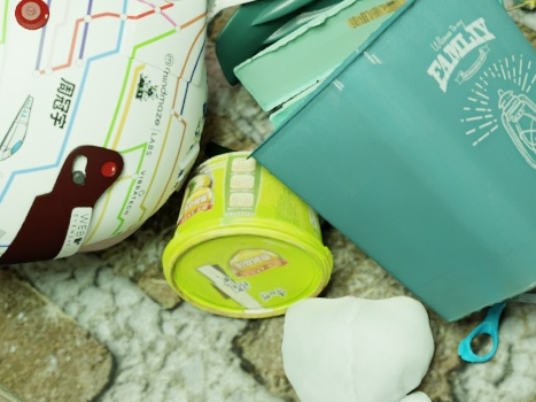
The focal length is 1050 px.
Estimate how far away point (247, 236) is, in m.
0.88
